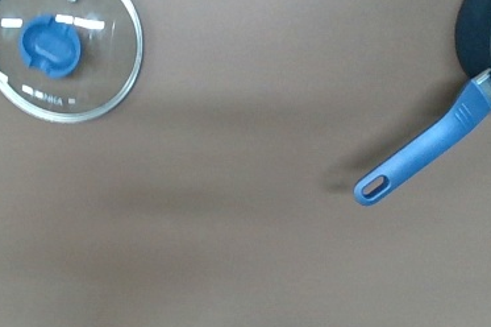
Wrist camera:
the blue knob physical width	5.7cm
